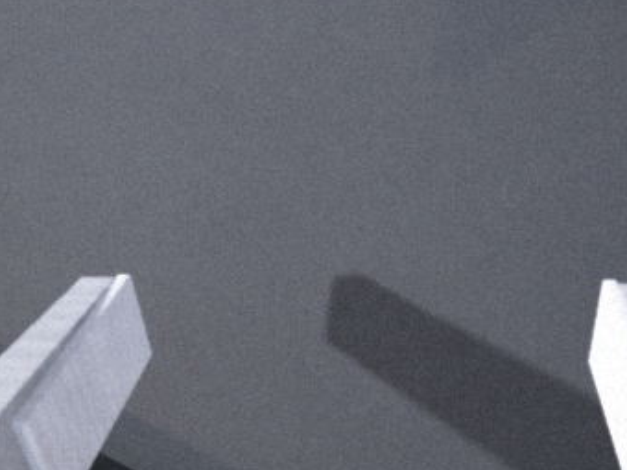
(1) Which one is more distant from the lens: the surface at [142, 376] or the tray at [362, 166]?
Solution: The surface at [142, 376] is deeper.
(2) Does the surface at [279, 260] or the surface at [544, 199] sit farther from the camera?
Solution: I'd go with the surface at [279, 260].
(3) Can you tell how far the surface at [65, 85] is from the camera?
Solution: The surface at [65, 85] sits about 135 mm away.
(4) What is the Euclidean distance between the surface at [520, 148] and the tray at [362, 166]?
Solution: They're about 30 mm apart.
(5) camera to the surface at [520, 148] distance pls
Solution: Its depth is about 113 mm.
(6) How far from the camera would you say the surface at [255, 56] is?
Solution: Around 121 mm.
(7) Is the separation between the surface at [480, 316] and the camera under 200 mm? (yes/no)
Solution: Yes
